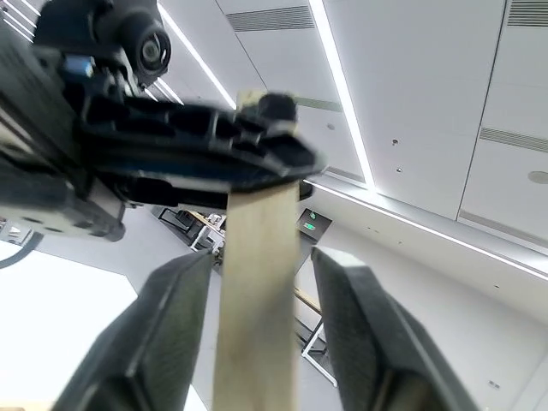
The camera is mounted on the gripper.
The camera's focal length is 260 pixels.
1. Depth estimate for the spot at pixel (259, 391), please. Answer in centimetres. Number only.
8.6
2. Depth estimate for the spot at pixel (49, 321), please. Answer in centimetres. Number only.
46.3
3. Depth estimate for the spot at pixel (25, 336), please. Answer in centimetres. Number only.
40.5
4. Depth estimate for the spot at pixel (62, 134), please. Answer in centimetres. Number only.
8.1
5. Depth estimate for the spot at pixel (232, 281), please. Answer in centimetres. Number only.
9.5
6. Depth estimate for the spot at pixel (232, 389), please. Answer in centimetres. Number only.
8.7
